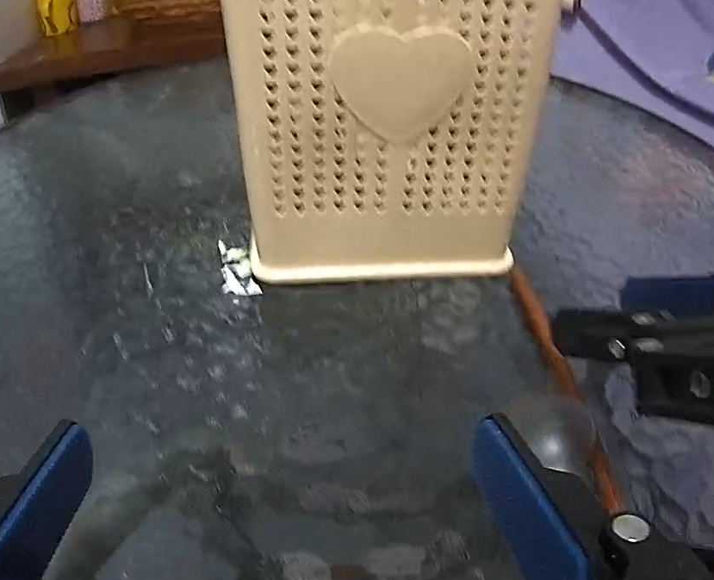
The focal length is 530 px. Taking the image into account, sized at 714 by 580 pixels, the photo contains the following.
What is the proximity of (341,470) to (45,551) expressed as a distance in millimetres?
113

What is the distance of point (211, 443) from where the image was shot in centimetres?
18.1

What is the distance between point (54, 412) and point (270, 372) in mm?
91

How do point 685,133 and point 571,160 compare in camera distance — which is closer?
point 571,160

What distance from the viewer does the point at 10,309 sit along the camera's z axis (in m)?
0.229

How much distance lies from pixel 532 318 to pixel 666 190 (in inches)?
8.90

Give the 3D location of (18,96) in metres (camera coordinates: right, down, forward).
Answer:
(-0.598, -0.349, 0.760)

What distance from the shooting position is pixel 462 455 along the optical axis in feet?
0.597

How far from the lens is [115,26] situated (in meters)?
0.865

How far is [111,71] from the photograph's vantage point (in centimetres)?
72.7

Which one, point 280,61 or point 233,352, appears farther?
point 233,352

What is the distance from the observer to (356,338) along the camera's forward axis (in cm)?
22.8

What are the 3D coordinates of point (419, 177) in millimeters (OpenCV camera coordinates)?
(28, -49, 225)

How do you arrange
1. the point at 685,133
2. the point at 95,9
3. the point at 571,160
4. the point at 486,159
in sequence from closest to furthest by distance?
1. the point at 486,159
2. the point at 571,160
3. the point at 685,133
4. the point at 95,9

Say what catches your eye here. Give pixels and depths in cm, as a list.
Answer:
- raised heart (391, 101): 19.9 cm

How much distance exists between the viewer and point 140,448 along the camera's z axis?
176 millimetres

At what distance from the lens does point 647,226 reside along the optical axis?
0.318 metres

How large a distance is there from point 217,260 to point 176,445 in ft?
0.381
